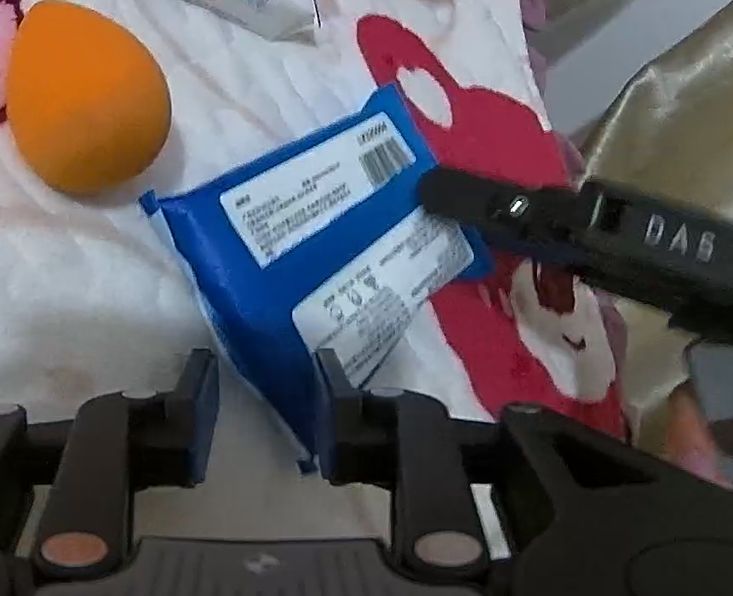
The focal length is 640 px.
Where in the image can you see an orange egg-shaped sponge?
[88,99]

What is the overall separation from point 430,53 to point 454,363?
0.520 ft

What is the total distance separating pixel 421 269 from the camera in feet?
0.688

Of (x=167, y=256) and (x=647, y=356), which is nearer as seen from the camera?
(x=167, y=256)

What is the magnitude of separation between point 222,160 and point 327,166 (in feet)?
0.107

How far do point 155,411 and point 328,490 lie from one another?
0.299 ft

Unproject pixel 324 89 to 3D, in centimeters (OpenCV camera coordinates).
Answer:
(-1.5, -8.0, 23.5)

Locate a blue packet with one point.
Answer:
[320, 246]

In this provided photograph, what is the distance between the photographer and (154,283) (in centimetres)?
15.7

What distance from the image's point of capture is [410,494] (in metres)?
0.078

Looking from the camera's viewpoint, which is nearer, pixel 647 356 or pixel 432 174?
pixel 432 174

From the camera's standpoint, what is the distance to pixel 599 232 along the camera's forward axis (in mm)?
173

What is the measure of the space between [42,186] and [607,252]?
15.2cm

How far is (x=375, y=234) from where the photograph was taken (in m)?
0.198

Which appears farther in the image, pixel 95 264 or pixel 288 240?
pixel 288 240

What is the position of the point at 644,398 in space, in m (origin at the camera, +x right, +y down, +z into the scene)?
(0.320, 0.121, 0.674)

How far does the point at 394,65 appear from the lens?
27.4 centimetres

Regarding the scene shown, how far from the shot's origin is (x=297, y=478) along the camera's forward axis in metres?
0.175

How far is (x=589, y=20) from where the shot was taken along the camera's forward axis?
0.828 m
